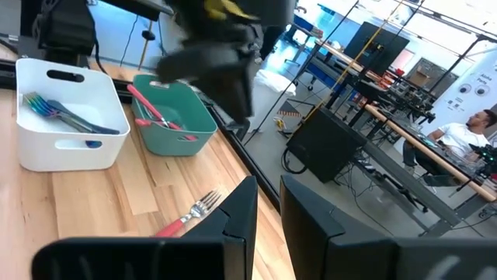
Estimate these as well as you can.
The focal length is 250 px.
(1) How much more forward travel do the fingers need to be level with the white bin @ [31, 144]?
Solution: around 0.20 m
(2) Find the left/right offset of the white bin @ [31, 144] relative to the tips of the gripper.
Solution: 0.29 m left
